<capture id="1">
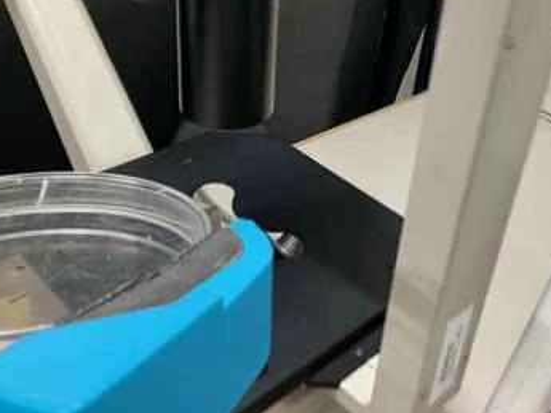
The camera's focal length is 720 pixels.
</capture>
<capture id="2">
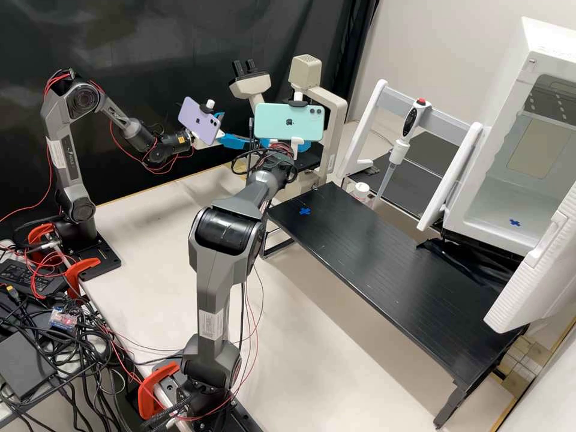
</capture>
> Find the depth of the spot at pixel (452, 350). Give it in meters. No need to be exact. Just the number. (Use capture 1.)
0.29
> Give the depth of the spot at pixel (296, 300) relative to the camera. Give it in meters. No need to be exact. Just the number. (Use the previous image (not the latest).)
0.36
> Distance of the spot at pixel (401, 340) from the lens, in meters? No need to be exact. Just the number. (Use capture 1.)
0.28
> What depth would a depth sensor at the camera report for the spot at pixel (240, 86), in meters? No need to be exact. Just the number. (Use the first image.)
0.33
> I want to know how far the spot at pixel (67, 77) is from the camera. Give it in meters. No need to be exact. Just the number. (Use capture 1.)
0.45
